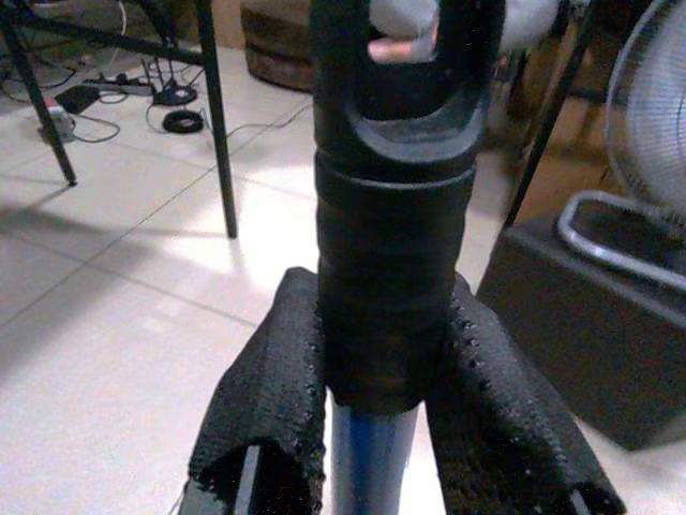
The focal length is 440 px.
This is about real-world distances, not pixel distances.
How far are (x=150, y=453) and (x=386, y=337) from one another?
792 millimetres

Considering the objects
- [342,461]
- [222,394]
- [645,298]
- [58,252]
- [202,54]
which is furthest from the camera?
[58,252]

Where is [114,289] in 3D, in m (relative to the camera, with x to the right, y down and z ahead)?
(-0.522, 0.083, 0.985)

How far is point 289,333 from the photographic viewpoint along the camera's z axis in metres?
0.069

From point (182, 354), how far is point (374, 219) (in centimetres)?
89.6

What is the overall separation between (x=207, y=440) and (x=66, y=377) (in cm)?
92.9

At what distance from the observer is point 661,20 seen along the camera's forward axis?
0.580 m

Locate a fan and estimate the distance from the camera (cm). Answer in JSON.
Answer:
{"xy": [647, 107], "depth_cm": 60.6}

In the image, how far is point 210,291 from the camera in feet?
3.293

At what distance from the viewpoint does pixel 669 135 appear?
1.965 feet

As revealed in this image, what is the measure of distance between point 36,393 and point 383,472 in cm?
90.8

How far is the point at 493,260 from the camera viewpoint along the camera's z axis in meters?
0.825

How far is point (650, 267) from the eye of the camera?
0.693 metres

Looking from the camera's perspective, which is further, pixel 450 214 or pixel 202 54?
pixel 202 54

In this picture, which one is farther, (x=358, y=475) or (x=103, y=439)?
(x=103, y=439)

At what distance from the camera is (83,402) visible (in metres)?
0.777

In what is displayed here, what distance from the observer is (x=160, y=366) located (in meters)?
0.845

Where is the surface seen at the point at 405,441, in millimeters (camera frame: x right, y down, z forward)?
(14, 44, 100)
